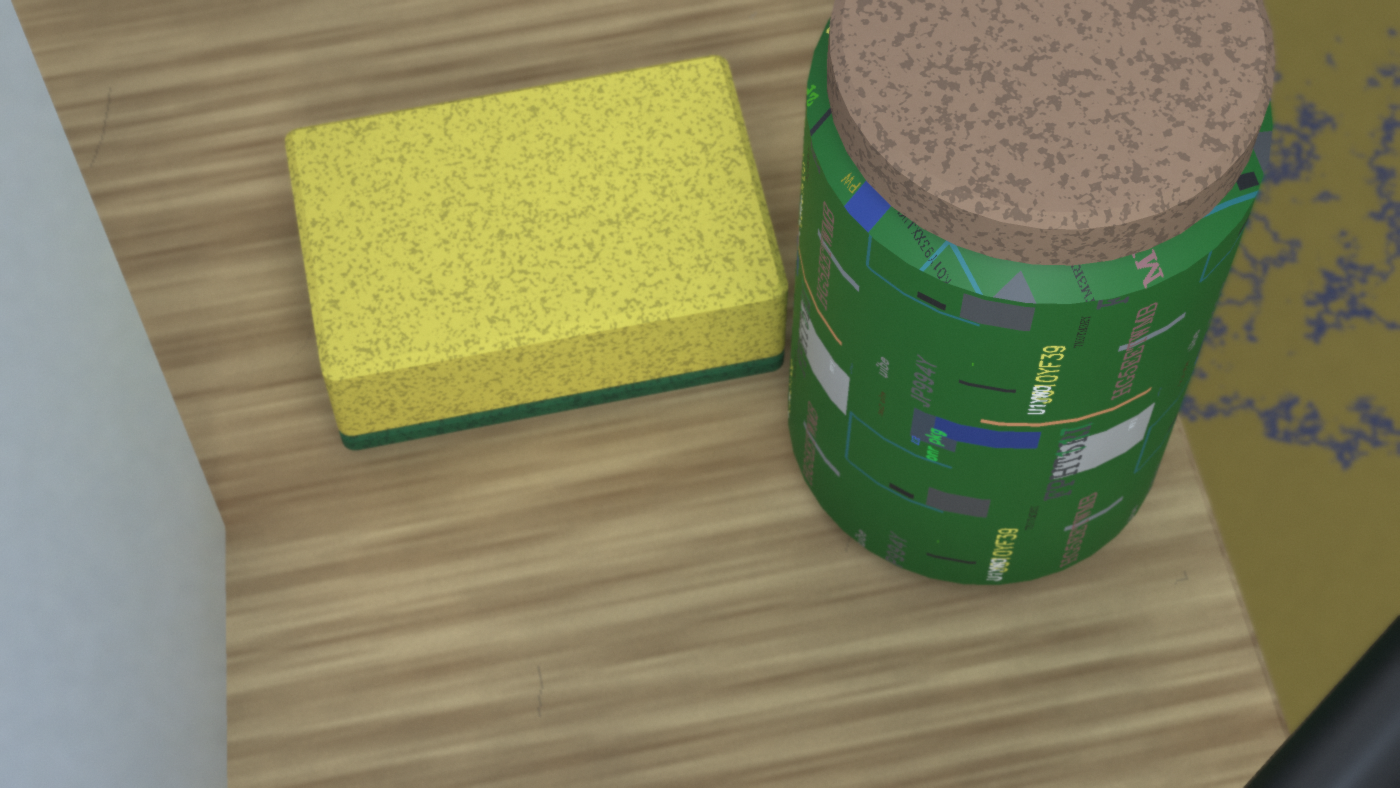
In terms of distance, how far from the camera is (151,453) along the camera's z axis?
44.1 centimetres

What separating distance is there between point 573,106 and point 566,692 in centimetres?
12.7

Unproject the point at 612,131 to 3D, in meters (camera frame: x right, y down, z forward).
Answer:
(-0.019, -0.057, 0.526)

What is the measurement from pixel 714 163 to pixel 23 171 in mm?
194

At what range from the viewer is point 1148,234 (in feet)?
1.30

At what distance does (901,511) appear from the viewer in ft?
1.59

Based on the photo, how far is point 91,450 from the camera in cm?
38.9

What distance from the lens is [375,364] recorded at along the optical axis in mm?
500

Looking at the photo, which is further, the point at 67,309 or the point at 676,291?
the point at 676,291

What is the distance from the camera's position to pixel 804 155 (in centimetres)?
43.4

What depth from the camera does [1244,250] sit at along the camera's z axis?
1.43 m

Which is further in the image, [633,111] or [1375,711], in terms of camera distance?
[633,111]

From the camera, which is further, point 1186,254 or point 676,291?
point 676,291

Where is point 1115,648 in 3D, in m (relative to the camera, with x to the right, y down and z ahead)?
(0.086, 0.053, 0.506)

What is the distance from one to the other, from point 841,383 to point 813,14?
0.493 feet

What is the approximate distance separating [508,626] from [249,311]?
0.10 metres

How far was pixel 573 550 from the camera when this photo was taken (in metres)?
0.52
